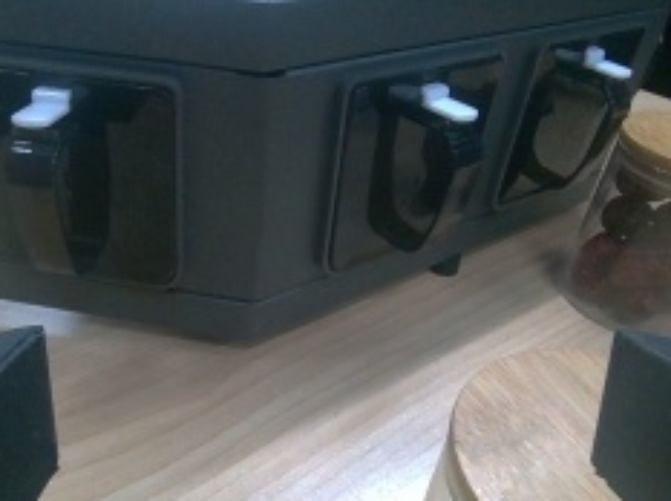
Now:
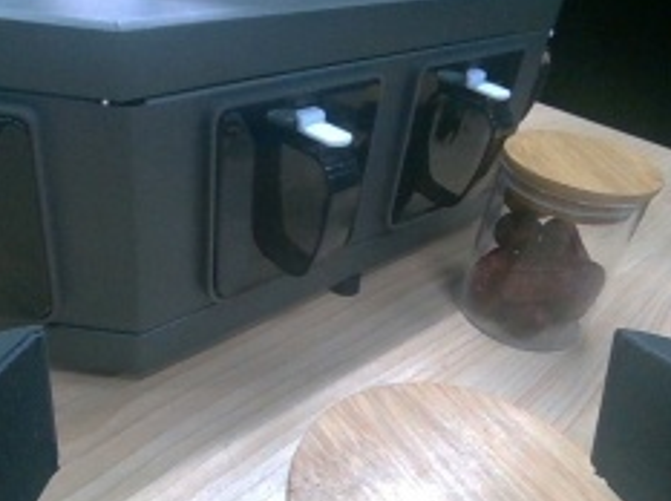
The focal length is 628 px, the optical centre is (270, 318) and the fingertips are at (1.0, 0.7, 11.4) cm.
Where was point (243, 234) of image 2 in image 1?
[360, 209]
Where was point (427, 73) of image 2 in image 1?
[547, 51]
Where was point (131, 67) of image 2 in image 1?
[272, 39]
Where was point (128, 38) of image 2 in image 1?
[273, 10]
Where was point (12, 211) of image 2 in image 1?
[147, 179]
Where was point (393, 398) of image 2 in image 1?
[543, 362]
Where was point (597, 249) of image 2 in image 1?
out of view
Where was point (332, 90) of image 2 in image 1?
[457, 66]
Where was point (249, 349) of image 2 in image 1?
[355, 324]
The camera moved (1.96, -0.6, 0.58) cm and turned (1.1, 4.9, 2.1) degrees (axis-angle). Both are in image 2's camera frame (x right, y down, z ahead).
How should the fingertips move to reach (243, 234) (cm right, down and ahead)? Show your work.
Match in image 1: (360, 209)
Lens distortion: small
Without the rotation = (360, 209) rotated by (-1.1, -4.9, -2.1) degrees = (302, 220)
Shift in x = 302 - 243 = 59 px
Pixels from centre = 302 - 270 = 32 px
Depth = (focal length * move right - pixels from centre * move ahead) / shift = (628 * 1.96 - 32 * 0.58) / 59 = (1230.88 - 18.56) / 59 = 1212.32 / 59 = 20.5 cm
Right of the camera = (x - centre x) * depth / focal length = (243 - 270) * 20.5 / 628 = -0.9 cm
Down from the camera = (y - centre y) * depth / focal length = (234 - 318) * 20.5 / 628 = -2.7 cm
From the fingertips = (right, down, depth) - fingertips = (-0.9, -2.7, 20.5) - (1.0, 0.7, 11.4) = (-1.9, -3.4, 9.1) cm
Would closing now pinch that exact spot? no
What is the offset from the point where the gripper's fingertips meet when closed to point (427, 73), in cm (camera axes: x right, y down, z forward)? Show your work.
Match in image 1: (547, 51)
Lens distortion: small
Without the rotation = (547, 51) rotated by (-1.1, -4.9, -2.1) degrees = (474, 65)
Shift in x = 474 - 427 = 47 px
Pixels from centre = 474 - 270 = 204 px
Depth = (focal length * move right - pixels from centre * move ahead) / shift = (628 * 1.96 - 204 * 0.58) / 47 = (1230.88 - 118.32) / 47 = 1112.56 / 47 = 23.7 cm
Right of the camera = (x - centre x) * depth / focal length = (427 - 270) * 23.7 / 628 = 5.9 cm
Down from the camera = (y - centre y) * depth / focal length = (73 - 318) * 23.7 / 628 = -9.2 cm
From the fingertips = (right, down, depth) - fingertips = (5.9, -9.2, 23.7) - (1.0, 0.7, 11.4) = (4.9, -9.9, 12.3) cm
Would closing now pinch that exact spot? no
